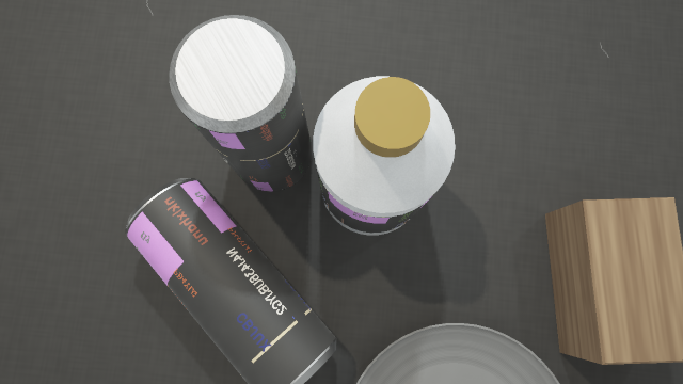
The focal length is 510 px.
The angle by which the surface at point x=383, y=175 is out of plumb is 37°.
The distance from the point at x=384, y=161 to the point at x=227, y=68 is 7.6 cm.
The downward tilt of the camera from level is 79°.
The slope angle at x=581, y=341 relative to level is 90°.
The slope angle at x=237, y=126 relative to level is 46°.
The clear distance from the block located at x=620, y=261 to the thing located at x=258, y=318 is 13.8 cm.
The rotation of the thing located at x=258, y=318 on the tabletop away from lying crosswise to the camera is 48°.
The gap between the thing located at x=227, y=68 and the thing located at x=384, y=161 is 0.9 cm.
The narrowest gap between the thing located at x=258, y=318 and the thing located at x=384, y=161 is 4.7 cm.
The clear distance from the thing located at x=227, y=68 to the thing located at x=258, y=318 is 1.9 cm.
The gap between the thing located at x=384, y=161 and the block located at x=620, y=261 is 8.1 cm.
